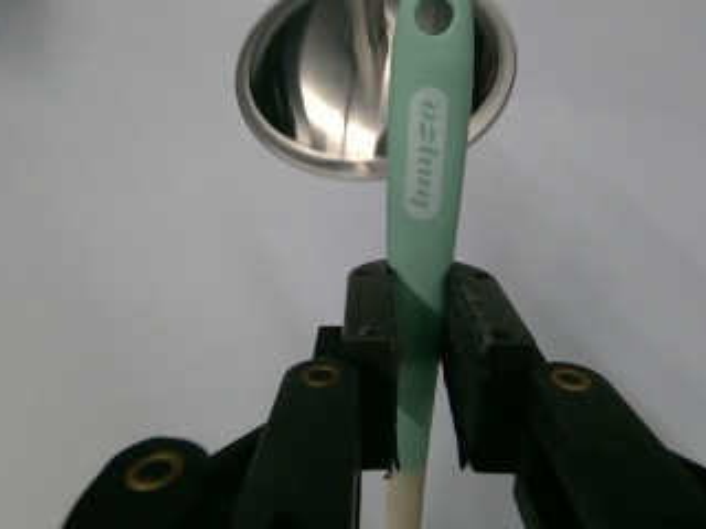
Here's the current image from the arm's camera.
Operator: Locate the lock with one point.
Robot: I can't find the lock in this picture.
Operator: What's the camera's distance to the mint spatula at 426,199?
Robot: The camera is 8.6 cm from the mint spatula at 426,199.
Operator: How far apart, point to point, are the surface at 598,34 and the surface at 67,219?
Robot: It's about 29.1 cm.
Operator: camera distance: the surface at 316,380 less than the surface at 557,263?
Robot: yes
